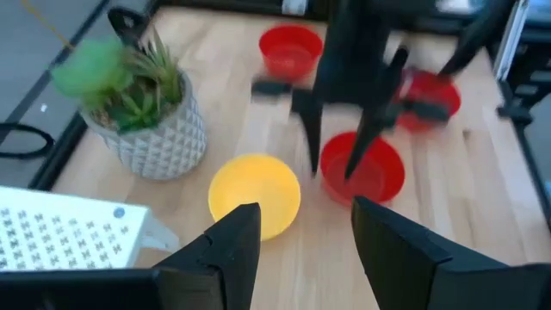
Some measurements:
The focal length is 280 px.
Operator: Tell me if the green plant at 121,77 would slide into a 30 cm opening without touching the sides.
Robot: Yes
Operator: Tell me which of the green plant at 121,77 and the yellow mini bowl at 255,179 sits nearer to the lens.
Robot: The green plant
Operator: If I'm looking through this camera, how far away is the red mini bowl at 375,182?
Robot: 42.2 cm
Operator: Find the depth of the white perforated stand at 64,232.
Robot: 24.0 cm
